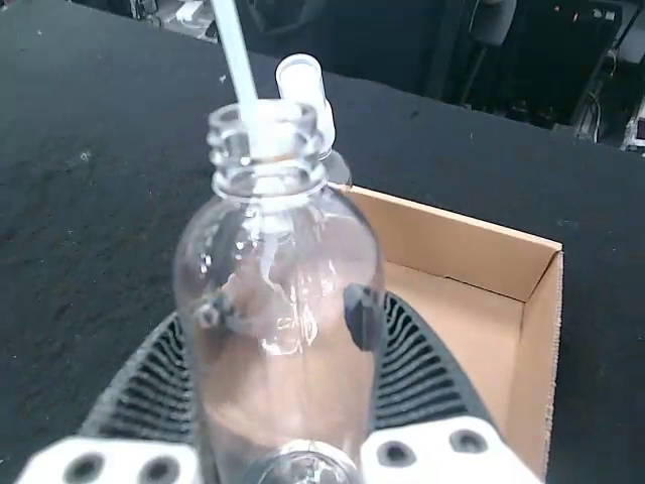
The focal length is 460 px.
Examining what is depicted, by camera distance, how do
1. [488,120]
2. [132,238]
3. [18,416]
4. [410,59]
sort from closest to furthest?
1. [18,416]
2. [132,238]
3. [488,120]
4. [410,59]

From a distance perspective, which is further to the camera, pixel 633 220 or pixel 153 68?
pixel 153 68

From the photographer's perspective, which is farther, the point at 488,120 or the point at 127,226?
the point at 488,120

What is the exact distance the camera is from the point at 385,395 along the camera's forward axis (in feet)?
0.305

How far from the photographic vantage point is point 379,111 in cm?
42.7

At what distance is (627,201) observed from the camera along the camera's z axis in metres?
0.346

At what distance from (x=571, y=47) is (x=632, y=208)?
1.497 meters

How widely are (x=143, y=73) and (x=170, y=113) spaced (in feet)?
0.296

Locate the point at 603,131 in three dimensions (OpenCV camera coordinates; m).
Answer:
(1.004, -0.370, 1.609)

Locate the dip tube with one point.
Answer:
(235, 61)

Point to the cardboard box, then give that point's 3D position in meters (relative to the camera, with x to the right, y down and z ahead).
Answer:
[473, 248], at (0.090, 0.007, 0.263)

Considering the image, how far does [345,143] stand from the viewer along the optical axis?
39.4 cm

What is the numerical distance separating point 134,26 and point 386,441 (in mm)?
618

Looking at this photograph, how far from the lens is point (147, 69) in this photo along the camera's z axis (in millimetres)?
495

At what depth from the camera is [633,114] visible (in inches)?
65.57

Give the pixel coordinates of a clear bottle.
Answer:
(277,252)

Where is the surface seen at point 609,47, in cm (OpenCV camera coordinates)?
(98.4, -63.6, 153.8)

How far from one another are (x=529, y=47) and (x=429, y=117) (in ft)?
4.636

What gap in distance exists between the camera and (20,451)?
0.232 meters

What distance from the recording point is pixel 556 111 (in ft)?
5.648
